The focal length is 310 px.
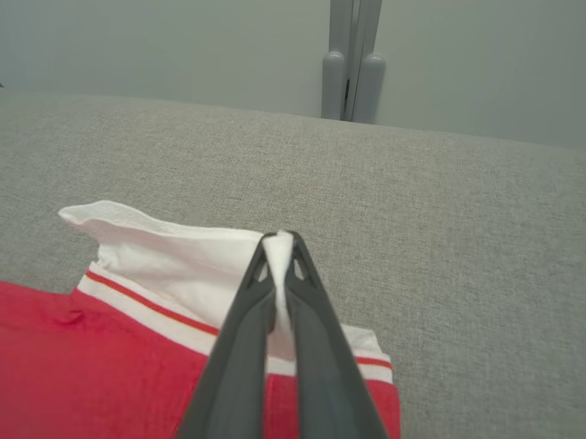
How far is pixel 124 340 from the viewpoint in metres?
0.162

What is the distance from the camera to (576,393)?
5.92 inches

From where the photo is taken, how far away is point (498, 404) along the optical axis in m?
0.148

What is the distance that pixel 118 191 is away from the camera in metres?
0.220

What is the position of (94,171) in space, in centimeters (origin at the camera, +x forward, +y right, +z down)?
(23.5, -16.0, -3.8)

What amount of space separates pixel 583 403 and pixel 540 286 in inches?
2.32

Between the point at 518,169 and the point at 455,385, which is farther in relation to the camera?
the point at 518,169

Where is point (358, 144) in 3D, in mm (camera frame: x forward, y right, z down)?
(253, 52, -60)

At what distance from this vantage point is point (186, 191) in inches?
8.69

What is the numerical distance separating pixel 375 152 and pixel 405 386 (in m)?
0.163

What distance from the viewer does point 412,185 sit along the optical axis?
0.225 meters

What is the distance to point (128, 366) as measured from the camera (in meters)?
0.154

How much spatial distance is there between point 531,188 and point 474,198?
0.147 feet

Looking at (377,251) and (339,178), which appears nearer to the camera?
(377,251)

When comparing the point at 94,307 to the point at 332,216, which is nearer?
the point at 94,307

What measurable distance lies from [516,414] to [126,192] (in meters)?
0.262

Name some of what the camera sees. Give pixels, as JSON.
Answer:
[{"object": "pale wall", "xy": [182, 42]}]

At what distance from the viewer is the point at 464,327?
0.167m
